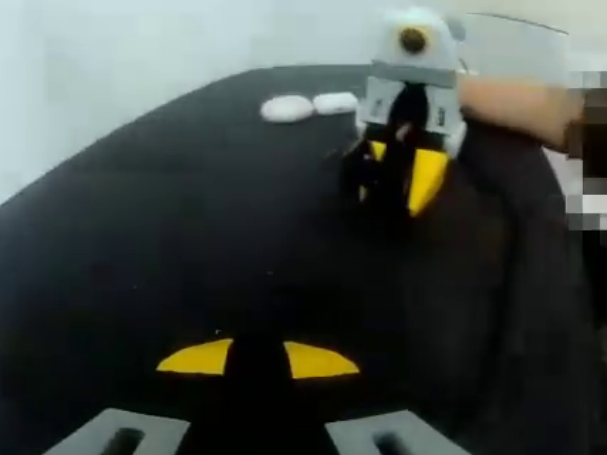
How far from the camera would you say the spot at pixel <159, 276> is? Tell me briefly.
Close to 170 mm.
Between the black table near <81, 280> and the spot at pixel <313, 181>, which is nearer the lens? Answer in a sentence.
The black table near <81, 280> is the nearer one.
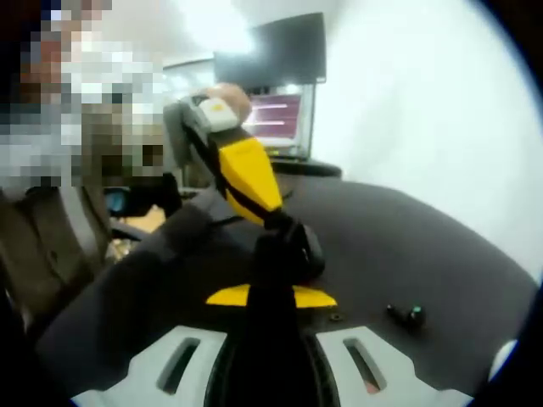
How far from the camera would you say the lit screen near <273, 115> is? Tell me briefly.
Close to 760 mm.
Between the dark monitor near <275, 50> and the loose black earphone near <405, 316>, which is nearer the lens? Answer in a sentence.
The loose black earphone is the nearer one.
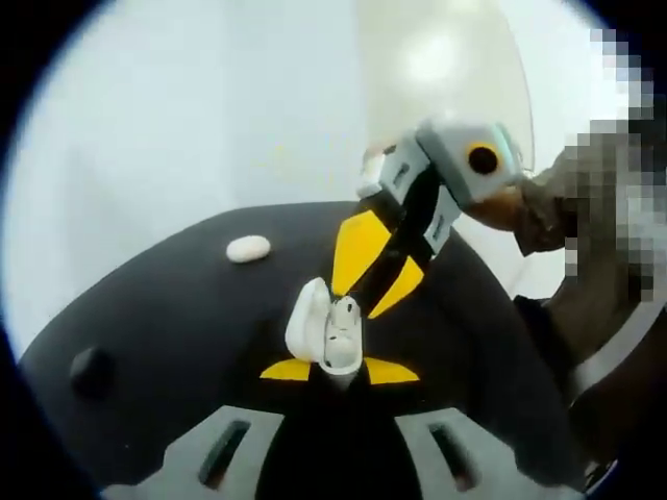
How far from the camera would you say the round black table near <156, 313> is? Tell me briefly.
Close to 176 mm.
Between the spot at pixel <440, 160> and the spot at pixel <409, 304>, which is nearer the lens? Answer in a sentence.
The spot at pixel <440, 160> is the nearer one.
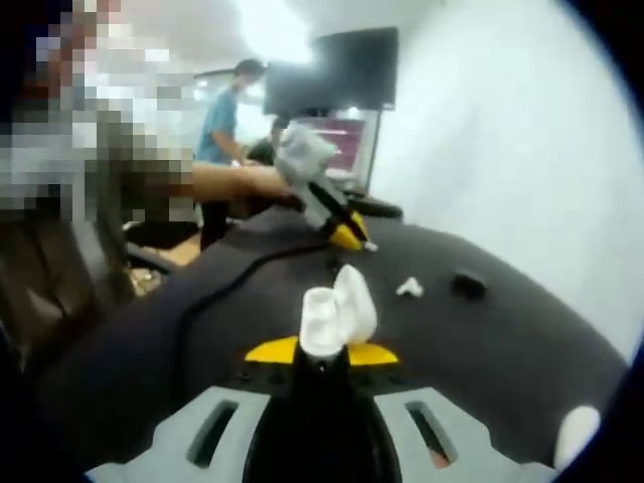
How far from the camera would you say the open white case near <337, 310> is? Tell me briefly.
Close to 116 mm.
Between the spot at pixel <403, 262> and the spot at pixel <210, 337>, which is nearer the lens? Answer in a sentence.
The spot at pixel <210, 337> is the nearer one.
